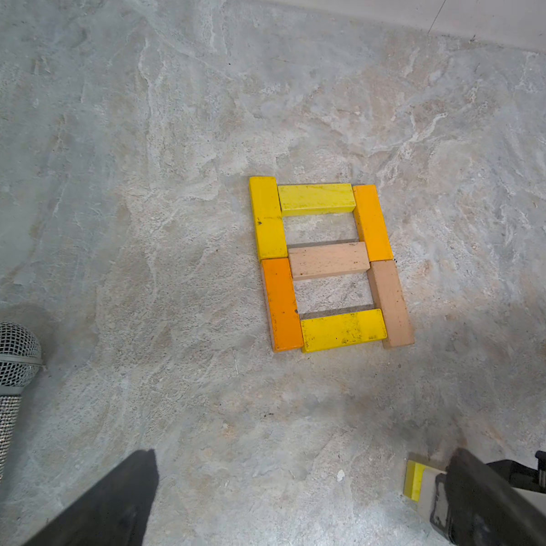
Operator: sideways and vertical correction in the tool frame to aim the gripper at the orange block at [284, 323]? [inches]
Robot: Left by 0.6 in and down by 2.9 in.
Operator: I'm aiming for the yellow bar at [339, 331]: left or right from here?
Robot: Right.
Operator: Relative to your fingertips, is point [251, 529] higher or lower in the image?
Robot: Lower.
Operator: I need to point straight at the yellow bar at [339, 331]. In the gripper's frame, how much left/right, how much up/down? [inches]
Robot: Right by 1.5 in and down by 3.4 in.
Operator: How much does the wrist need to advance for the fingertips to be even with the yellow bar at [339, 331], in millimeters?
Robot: 188 mm.
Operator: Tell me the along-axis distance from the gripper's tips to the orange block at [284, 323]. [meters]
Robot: 0.184 m.
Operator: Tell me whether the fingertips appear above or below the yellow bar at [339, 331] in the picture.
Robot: Below.
